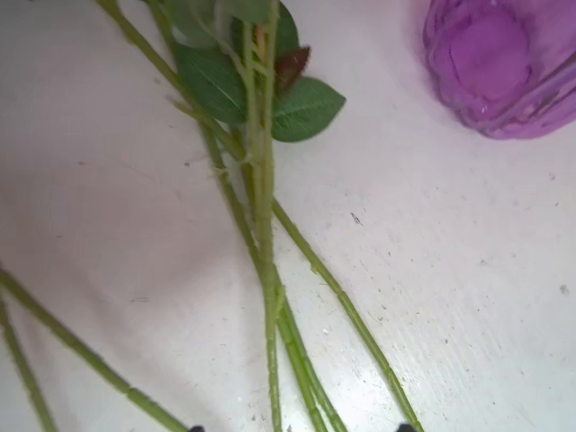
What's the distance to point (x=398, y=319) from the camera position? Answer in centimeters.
20.4 cm
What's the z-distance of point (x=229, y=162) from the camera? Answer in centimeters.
19.2 cm
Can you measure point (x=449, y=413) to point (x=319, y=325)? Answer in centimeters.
9.6 cm
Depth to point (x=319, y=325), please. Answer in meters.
0.195 m
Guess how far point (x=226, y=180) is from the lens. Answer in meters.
0.190 m
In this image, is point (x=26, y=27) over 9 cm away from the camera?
yes
